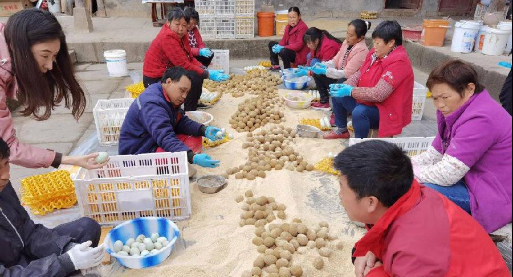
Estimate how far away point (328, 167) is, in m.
3.38
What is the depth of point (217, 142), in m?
3.92
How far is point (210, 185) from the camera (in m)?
3.15
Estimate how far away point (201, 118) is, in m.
4.10
